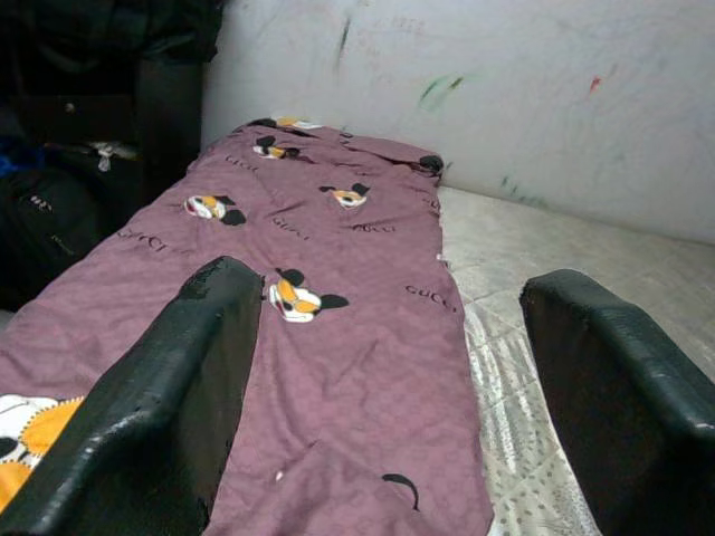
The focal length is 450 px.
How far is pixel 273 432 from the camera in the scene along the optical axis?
0.50m

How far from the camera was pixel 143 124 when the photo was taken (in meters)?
1.09

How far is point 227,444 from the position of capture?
0.08 metres

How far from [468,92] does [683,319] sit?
0.81 meters

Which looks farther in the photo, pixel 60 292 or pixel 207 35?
pixel 207 35

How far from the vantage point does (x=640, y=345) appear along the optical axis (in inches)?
2.64

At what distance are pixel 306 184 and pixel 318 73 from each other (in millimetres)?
428

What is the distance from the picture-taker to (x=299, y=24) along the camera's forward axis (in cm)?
128.9

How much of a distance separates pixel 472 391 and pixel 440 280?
0.911 feet

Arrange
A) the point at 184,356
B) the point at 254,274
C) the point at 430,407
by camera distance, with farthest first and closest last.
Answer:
the point at 430,407, the point at 254,274, the point at 184,356

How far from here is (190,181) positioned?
1.03 m

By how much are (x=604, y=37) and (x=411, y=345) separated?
3.652 feet

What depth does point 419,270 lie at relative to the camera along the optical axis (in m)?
0.87

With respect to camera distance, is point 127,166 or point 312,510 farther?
point 127,166

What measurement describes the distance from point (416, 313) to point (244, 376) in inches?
26.52

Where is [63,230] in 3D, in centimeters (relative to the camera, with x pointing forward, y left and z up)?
(108.9, 70.3, 7.7)

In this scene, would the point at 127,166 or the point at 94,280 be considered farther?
the point at 127,166

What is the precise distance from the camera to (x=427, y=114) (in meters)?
1.38

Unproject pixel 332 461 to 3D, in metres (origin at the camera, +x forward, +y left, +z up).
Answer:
(0.416, 0.024, -0.181)

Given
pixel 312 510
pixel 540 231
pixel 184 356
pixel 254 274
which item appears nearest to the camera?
pixel 184 356

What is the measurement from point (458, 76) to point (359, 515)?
1.24 metres

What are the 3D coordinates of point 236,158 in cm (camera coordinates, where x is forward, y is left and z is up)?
(117.1, 31.3, 26.9)

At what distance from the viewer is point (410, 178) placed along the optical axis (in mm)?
1277
